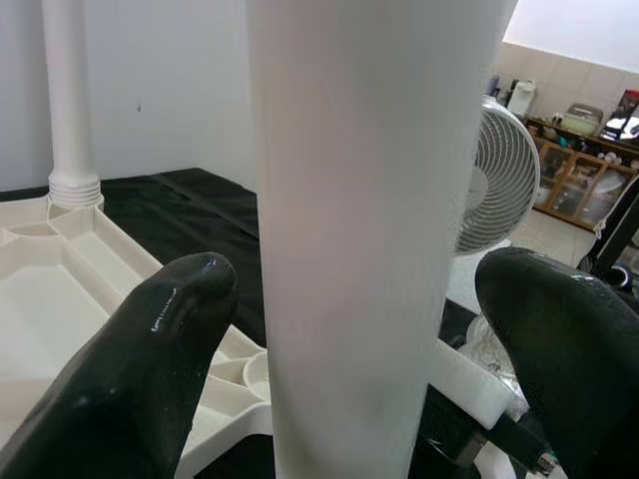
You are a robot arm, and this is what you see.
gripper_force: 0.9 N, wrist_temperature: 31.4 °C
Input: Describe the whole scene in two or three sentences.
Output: Two dark gripper fingers are on either side of a white cylinder in the middle of the view. A white plastic piece with compartments and a post lies on black fabric to the left. Behind them on the right are a white fan and a wooden cabinet with items on top.
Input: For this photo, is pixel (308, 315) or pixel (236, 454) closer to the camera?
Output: pixel (308, 315)
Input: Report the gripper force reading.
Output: 0.9 N
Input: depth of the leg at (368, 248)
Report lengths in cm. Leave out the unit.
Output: 7.0
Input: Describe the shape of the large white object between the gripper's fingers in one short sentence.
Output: It is a long, smooth cylinder.
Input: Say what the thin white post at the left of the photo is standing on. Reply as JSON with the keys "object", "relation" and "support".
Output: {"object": "thin white post", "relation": "on", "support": "white plastic tray with compartments"}
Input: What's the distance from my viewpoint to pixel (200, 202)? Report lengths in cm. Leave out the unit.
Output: 58.6
